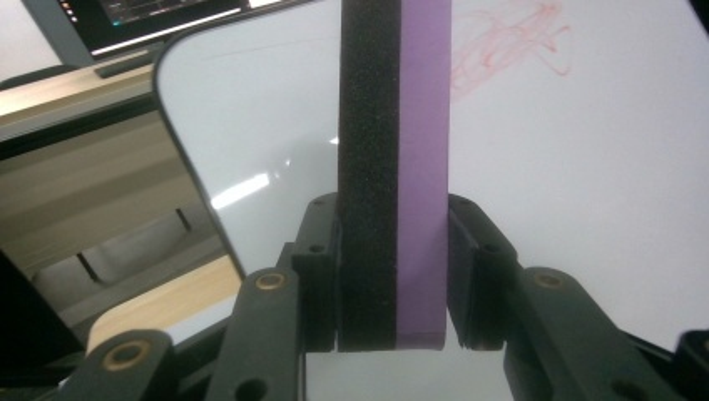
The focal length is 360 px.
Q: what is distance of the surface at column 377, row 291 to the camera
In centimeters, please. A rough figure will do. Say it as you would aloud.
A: Eight centimetres
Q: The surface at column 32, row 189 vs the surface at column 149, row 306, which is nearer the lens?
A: The surface at column 149, row 306
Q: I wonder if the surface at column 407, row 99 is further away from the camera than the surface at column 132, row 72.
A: Nope
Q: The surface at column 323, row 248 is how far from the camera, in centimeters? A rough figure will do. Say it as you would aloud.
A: Seven centimetres
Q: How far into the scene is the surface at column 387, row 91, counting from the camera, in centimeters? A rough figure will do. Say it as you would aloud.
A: Eight centimetres
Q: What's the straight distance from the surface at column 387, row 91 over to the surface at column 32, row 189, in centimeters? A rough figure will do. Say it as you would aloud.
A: One hundred forty-five centimetres
